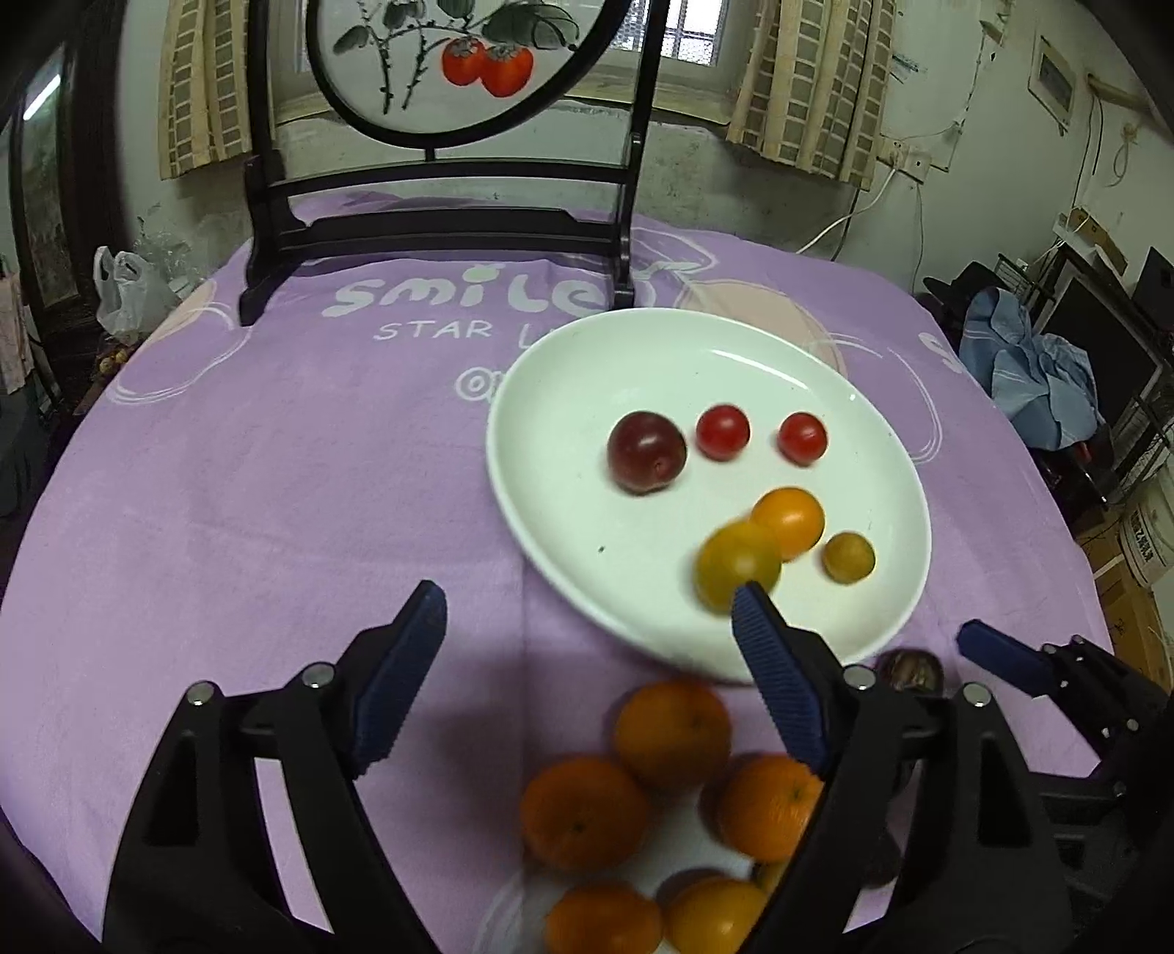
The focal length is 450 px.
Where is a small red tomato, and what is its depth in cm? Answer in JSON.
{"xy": [723, 428], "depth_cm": 23.5}
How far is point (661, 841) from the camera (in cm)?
12.6
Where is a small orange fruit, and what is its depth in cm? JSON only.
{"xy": [585, 813], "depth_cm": 11.0}
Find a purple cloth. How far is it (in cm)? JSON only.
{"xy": [258, 492], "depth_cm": 19.9}
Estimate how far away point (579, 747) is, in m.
0.150
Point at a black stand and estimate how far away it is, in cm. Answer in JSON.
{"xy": [283, 240], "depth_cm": 32.5}
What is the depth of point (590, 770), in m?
0.124
